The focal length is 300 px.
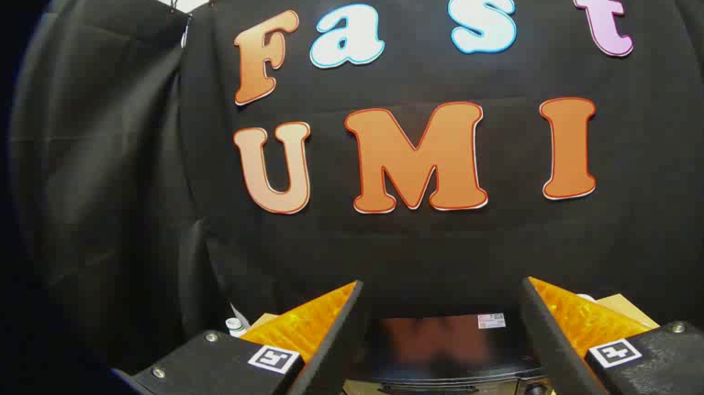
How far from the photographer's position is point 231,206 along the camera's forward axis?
0.99 m

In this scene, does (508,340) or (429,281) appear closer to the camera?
(508,340)

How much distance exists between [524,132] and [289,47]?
775mm

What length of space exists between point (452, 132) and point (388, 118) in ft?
0.57

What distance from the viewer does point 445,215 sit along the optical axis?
749 mm

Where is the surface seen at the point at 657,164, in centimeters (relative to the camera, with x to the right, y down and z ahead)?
(85.6, -7.8, 52.2)

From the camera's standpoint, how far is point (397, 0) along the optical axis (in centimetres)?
71.6

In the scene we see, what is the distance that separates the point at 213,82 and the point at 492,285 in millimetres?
1199

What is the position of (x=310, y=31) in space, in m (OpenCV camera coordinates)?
(-0.169, -0.583, 0.816)

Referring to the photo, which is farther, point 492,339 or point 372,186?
point 372,186

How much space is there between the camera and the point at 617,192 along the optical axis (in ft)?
1.92

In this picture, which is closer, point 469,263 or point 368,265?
point 469,263

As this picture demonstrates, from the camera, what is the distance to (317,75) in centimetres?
82.4

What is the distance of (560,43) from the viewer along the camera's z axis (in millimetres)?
583

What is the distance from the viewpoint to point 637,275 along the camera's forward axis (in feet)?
1.91

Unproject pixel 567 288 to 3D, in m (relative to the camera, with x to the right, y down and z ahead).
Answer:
(0.587, 0.330, 0.669)

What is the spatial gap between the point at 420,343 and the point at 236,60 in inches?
44.75

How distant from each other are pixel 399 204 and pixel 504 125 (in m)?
0.36

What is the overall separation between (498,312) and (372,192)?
20.02 inches

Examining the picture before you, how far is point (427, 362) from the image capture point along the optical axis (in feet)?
1.80

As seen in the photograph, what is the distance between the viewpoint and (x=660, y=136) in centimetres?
50.6
